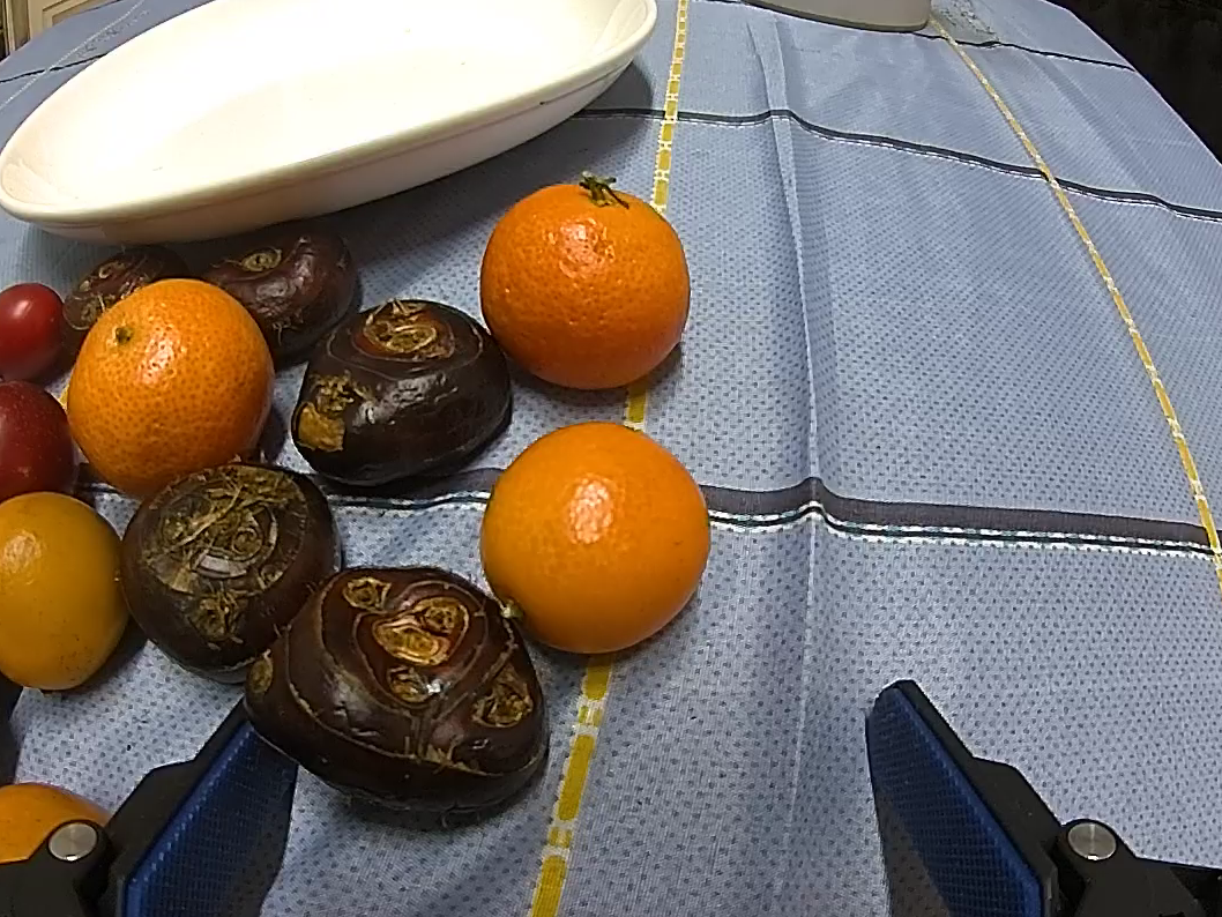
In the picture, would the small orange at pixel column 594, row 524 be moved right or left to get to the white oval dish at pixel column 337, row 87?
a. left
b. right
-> a. left
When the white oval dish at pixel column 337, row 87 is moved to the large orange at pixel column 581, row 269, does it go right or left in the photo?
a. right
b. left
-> a. right
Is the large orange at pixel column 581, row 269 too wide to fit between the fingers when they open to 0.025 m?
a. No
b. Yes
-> b. Yes
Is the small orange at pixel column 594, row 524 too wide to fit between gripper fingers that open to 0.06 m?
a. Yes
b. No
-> b. No
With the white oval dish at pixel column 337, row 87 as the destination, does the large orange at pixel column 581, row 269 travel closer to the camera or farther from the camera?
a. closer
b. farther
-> b. farther
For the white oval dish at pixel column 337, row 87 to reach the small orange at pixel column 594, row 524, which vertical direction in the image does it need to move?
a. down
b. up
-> a. down
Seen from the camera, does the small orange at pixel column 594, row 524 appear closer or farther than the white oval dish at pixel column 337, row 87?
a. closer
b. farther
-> a. closer
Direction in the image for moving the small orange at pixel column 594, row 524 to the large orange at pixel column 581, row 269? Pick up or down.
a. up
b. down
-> a. up
